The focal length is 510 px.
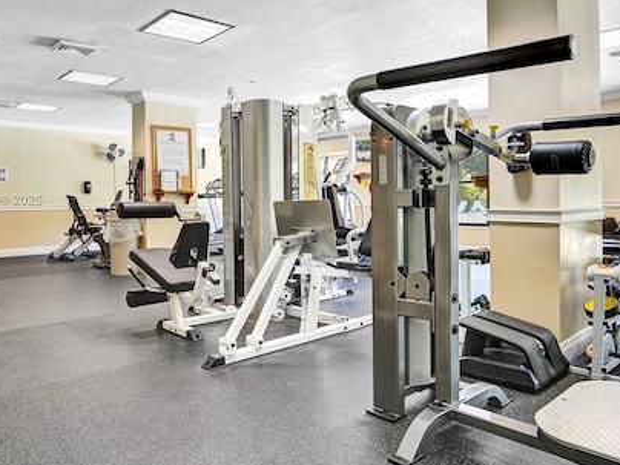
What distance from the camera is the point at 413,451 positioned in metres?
1.95

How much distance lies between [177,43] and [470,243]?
5.86 metres

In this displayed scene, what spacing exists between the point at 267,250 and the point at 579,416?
8.72 feet

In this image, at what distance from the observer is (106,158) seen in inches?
410

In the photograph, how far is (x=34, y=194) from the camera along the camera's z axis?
9634mm

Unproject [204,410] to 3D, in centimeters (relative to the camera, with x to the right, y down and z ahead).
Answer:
(-50, 85, 255)

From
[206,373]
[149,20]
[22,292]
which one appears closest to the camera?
[206,373]

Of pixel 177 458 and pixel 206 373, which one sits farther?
pixel 206 373

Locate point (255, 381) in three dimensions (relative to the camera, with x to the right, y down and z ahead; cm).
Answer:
(-30, 82, 291)

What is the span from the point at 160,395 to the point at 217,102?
5.49m

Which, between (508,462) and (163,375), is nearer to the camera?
(508,462)

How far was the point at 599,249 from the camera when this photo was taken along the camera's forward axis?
11.0 ft

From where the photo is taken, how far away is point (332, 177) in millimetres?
4602

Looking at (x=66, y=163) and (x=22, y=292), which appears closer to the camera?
(x=22, y=292)

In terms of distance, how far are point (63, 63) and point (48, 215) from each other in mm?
5138

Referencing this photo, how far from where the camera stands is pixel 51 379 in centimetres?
307

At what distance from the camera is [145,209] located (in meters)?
3.52

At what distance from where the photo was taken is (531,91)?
115 inches

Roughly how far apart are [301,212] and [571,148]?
6.36ft

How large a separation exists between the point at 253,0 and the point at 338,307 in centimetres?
275

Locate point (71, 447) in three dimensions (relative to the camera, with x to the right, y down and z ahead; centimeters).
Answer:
(-99, 89, 223)

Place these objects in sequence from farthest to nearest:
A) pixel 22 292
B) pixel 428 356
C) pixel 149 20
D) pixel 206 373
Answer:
pixel 22 292 > pixel 149 20 > pixel 206 373 > pixel 428 356

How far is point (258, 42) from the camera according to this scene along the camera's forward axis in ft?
15.2
